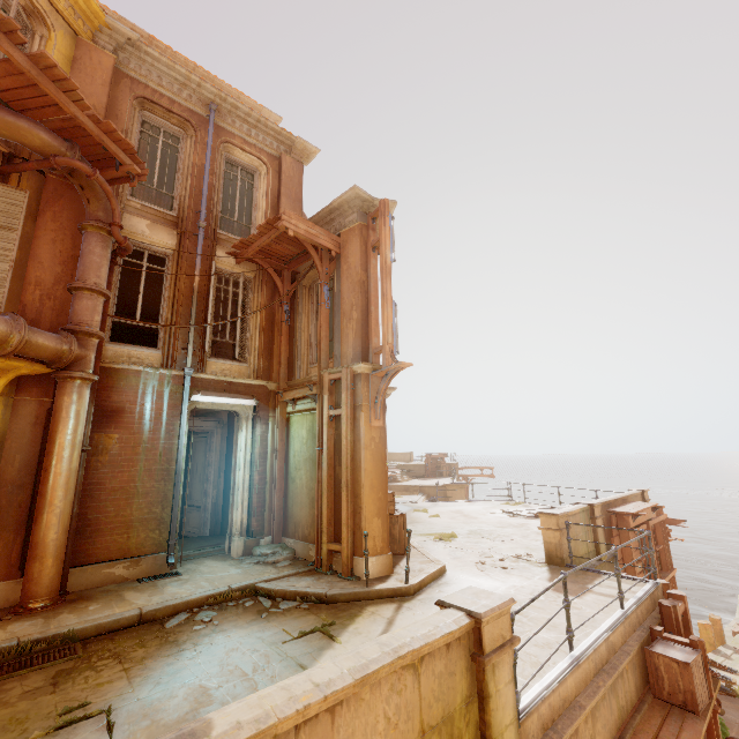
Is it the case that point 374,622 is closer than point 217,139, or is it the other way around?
point 374,622

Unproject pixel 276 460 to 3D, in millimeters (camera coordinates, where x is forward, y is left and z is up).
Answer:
(10039, 2525, -2463)

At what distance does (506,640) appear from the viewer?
3.66m

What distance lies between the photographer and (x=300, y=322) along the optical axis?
11.2 metres

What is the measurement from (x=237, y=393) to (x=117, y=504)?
11.6 feet

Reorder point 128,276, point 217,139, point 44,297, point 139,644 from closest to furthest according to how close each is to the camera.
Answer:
point 139,644 < point 44,297 < point 217,139 < point 128,276

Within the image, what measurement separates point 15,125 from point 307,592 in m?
9.84

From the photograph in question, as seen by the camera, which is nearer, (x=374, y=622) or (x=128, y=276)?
(x=374, y=622)

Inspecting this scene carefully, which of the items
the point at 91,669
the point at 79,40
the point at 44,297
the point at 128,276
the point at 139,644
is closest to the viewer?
the point at 91,669

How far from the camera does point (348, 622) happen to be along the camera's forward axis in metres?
5.99

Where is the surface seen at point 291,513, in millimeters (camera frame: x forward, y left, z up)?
(9750, 2057, -3793)

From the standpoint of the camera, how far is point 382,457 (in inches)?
331

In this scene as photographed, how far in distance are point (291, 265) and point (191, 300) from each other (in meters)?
3.10

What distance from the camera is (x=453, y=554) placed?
989cm

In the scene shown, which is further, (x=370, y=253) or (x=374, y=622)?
(x=370, y=253)

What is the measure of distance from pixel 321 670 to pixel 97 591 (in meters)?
6.94

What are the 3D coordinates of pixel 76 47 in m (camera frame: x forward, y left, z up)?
(8.72, 6.91, 7.59)

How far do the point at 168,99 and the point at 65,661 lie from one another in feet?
41.3

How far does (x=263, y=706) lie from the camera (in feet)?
7.38

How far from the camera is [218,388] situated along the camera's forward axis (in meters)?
9.59

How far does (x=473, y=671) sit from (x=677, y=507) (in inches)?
3449

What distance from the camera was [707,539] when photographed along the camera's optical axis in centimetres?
4322

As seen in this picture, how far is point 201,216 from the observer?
1001 cm
